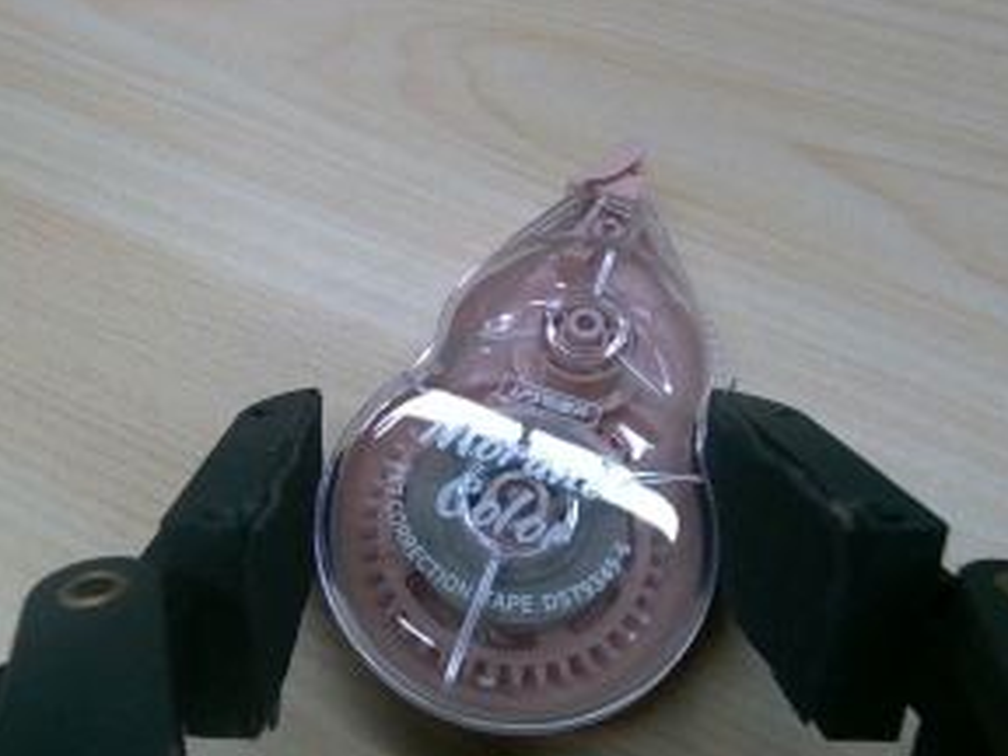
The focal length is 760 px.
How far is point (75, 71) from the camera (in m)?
0.160
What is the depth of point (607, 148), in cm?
14.5
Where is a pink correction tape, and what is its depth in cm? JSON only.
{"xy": [516, 540], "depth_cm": 8.3}
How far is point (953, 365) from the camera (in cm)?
12.2
